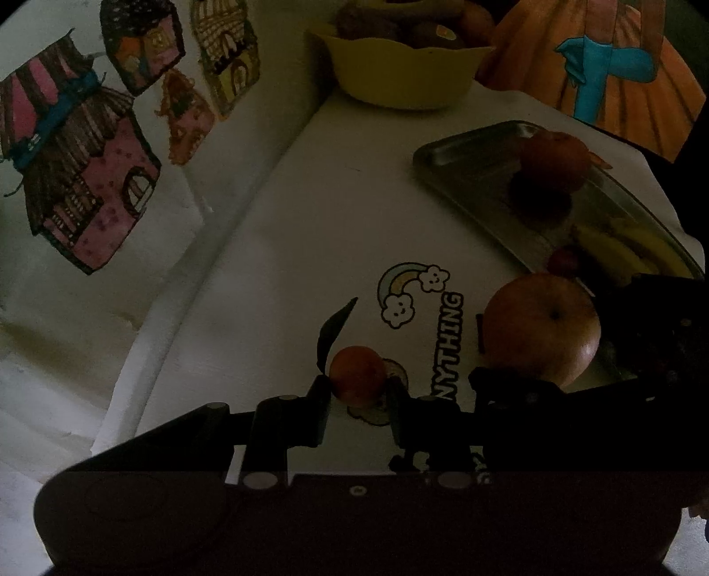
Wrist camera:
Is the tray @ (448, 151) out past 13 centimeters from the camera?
yes

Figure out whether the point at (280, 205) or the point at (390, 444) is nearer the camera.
point at (390, 444)

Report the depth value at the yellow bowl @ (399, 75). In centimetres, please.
27.6

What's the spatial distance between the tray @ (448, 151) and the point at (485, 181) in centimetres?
4.7

